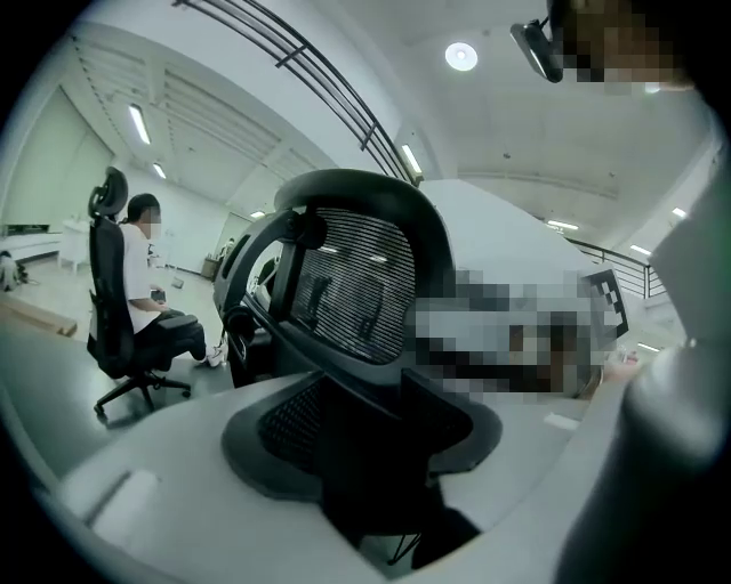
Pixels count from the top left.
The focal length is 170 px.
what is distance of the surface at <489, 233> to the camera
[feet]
7.8 ft, roughly.

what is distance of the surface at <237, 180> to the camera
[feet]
10.1 ft, roughly.

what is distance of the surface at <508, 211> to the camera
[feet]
7.3 ft, roughly.

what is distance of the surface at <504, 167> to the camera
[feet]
12.6 ft, roughly.

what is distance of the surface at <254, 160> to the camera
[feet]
7.1 ft, roughly.

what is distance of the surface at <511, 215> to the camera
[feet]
7.2 ft, roughly.

